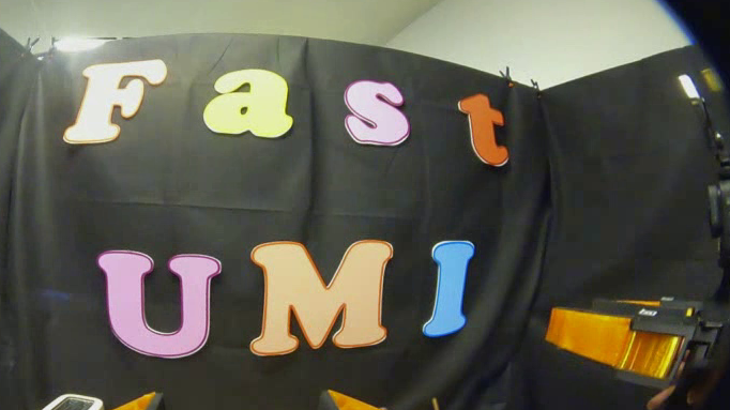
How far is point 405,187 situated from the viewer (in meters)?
0.889

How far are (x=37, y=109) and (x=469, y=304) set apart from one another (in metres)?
1.379

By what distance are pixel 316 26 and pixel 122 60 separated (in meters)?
1.179

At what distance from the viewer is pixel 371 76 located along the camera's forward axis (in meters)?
0.931

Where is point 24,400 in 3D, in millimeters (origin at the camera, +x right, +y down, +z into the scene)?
(-824, 586, 397)

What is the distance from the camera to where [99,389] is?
53.3 centimetres

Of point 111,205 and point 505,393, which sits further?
point 505,393

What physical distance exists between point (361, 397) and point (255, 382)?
0.298 meters

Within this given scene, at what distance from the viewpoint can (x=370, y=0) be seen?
5.082 ft

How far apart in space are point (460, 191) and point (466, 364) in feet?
1.855

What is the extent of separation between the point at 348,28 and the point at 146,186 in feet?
5.037

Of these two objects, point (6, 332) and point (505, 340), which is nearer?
point (6, 332)

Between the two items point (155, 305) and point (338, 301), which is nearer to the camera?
point (155, 305)

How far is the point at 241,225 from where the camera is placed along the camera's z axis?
2.352 feet

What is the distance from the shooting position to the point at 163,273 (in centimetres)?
64.0

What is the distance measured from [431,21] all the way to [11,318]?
2208 mm

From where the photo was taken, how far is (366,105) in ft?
2.937

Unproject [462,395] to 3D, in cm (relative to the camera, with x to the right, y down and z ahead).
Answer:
(37.4, 64.6, 91.3)

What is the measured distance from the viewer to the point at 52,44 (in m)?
0.640

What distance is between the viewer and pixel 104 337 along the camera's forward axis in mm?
568

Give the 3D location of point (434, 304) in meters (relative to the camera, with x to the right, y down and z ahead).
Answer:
(0.202, 0.292, 0.887)
